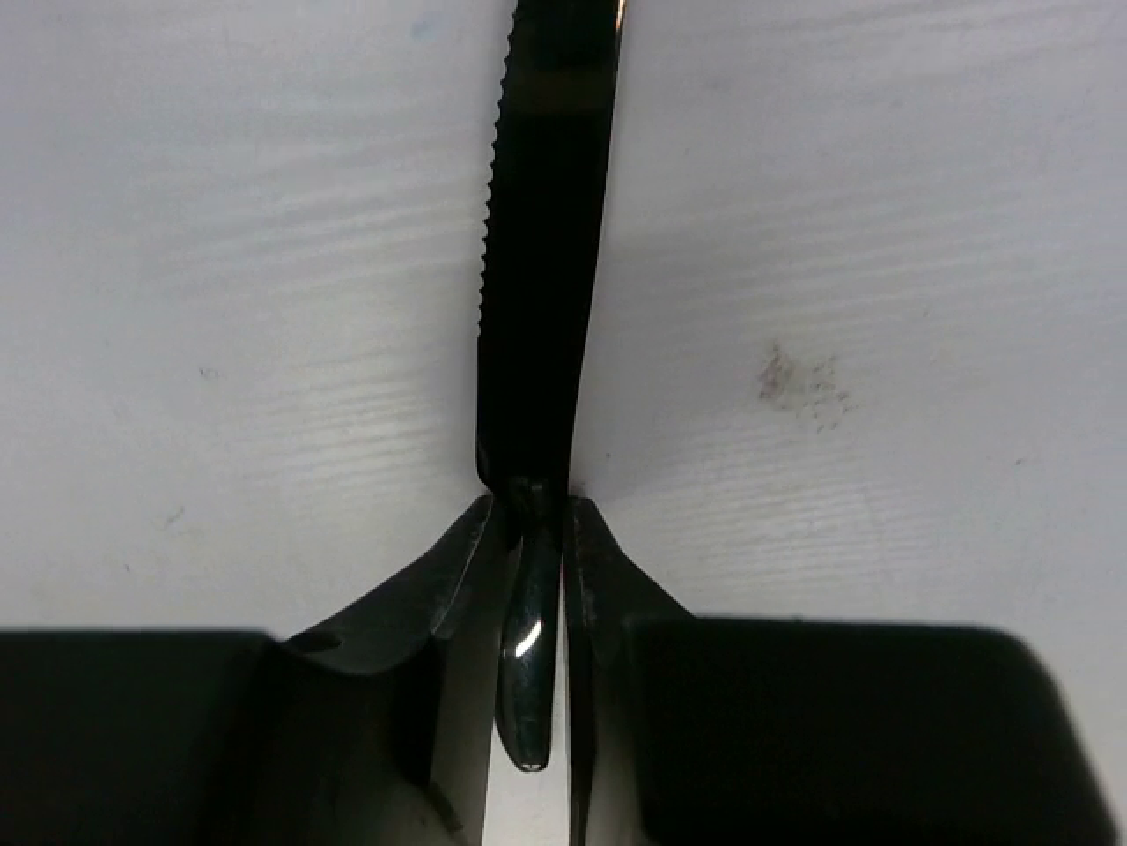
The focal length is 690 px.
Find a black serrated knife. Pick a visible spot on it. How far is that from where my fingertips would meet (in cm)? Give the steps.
Where the fingertips would meet: at (531, 512), depth ≈ 14.9 cm
Black serrated knife: at (545, 265), depth ≈ 11.4 cm
Forward = object depth − fingertip depth = 11.4 − 14.9 = -3.5 cm
Right of the fingertips ≈ 0.4 cm
Down from the fingertips ≈ -4.5 cm
Straight-line distance = √(forward² + right² + down²) = √((-3.5)² + 0.4² + (-4.5)²) = 5.7 cm
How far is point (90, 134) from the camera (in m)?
0.10
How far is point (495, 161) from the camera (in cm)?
10.6
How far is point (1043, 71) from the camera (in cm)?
10.1
